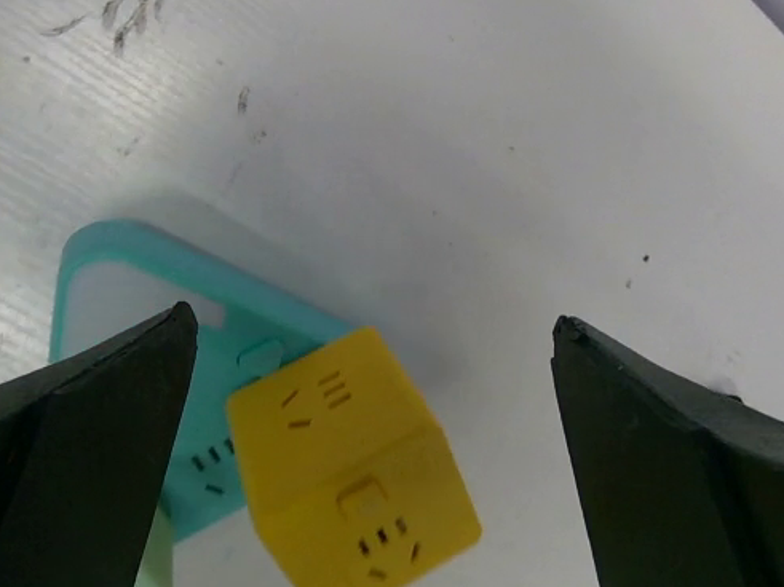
Does the yellow plug measure less than 70 mm from side to side? True or false?
Answer: True
Tell me how far into the scene the yellow plug sits, measured from the camera. (in mm) Tell me briefly.
Answer: 177 mm or so.
